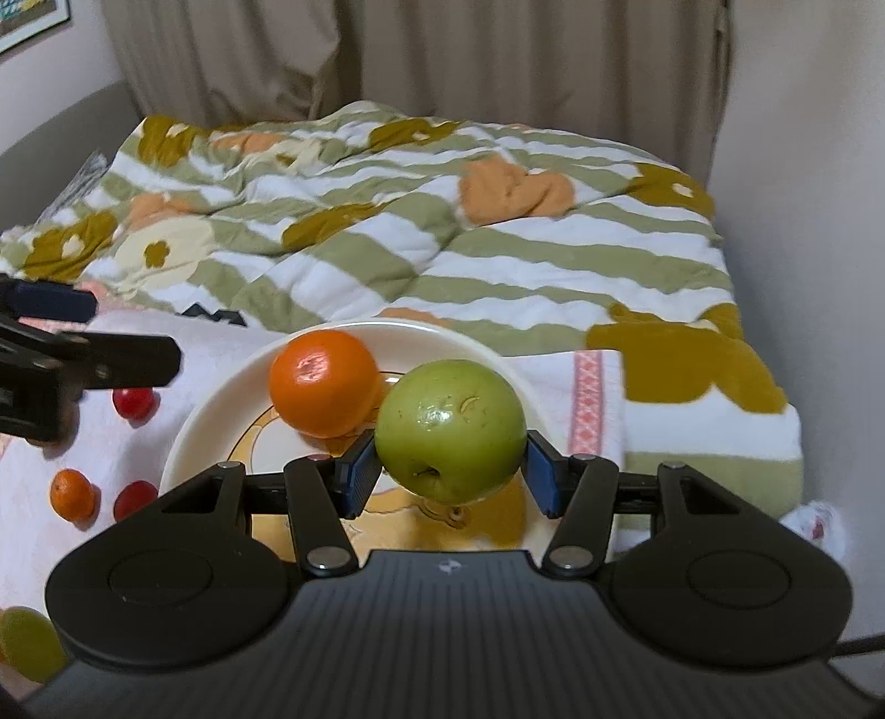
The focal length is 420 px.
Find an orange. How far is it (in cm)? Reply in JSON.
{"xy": [324, 383], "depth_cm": 19.3}
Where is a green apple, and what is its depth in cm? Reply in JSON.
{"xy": [449, 428], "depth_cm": 11.5}
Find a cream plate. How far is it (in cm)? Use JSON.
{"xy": [238, 425], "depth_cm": 21.3}
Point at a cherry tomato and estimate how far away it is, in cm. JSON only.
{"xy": [133, 402], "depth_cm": 22.1}
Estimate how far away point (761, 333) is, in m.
0.660
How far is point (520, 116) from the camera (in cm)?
112.3
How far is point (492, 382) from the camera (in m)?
0.127
